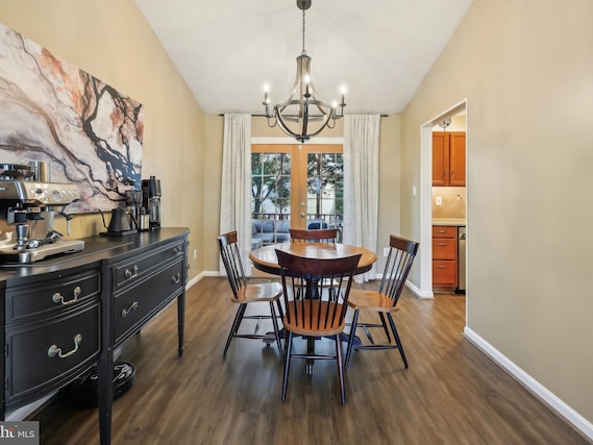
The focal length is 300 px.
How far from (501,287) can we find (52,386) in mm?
2640

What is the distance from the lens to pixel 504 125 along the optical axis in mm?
2180

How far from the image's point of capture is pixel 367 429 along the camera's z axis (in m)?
1.55

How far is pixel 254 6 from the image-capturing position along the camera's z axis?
2.83 m

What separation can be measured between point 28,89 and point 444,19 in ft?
10.6

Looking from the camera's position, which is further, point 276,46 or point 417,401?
point 276,46

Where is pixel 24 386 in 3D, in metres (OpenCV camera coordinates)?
(-0.91, 0.55, 1.03)

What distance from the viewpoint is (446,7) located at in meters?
2.69

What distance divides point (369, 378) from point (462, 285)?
8.18ft

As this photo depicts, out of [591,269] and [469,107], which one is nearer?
[591,269]

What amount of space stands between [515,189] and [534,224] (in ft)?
0.97

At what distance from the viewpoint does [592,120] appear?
1.50m

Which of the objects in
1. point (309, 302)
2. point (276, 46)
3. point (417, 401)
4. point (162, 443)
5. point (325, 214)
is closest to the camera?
point (162, 443)

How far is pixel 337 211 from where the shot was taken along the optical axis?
4629 mm

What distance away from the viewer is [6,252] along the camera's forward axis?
3.83ft

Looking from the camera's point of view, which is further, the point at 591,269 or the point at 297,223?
the point at 297,223

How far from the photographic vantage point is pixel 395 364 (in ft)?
7.14

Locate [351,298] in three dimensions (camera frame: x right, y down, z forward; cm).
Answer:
(42, 57, 228)

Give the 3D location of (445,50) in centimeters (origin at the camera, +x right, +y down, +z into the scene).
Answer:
(152, -175, 308)

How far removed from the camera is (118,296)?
1429 millimetres

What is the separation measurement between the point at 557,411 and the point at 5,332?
2570 mm

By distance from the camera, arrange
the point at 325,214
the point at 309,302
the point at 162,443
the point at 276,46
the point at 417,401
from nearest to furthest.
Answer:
the point at 162,443, the point at 417,401, the point at 309,302, the point at 276,46, the point at 325,214

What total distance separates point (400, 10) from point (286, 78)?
1464mm
